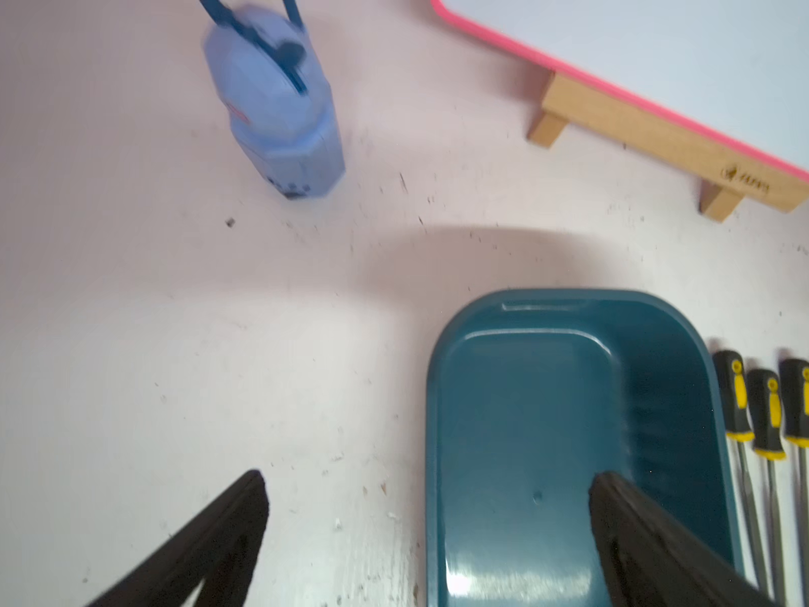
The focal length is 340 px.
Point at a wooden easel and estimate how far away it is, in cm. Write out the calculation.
Position in the image: (734, 175)
Edges: (541, 105), (786, 211)
Size in pixels = sqrt((786 - 541)^2 + (211 - 105)^2) = 267 px
Real size ≈ 18.3 cm
Distance = focal length * real size / size in pixels = 340 * 18.3 / 267 = 23.3 cm
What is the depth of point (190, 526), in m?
0.073
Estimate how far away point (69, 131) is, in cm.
22.8
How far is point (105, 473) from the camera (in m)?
0.200
